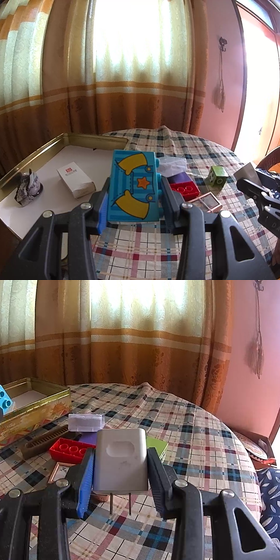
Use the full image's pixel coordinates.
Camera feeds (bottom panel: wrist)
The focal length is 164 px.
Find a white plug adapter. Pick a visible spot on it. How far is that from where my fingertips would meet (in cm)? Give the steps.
Where the fingertips would meet: at (121, 454), depth ≈ 12.9 cm
White plug adapter: at (120, 461), depth ≈ 10.4 cm
Ahead = object depth − fingertip depth = 10.4 − 12.9 = -2.5 cm
Right of the fingertips ≈ -0.1 cm
Down from the fingertips ≈ -0.2 cm
Straight-line distance = √(ahead² + right² + down²) = √((-2.5)² + (-0.1)² + (-0.2)²) = 2.5 cm
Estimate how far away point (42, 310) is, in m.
0.645
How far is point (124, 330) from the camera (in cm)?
65.2
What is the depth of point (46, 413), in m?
0.288
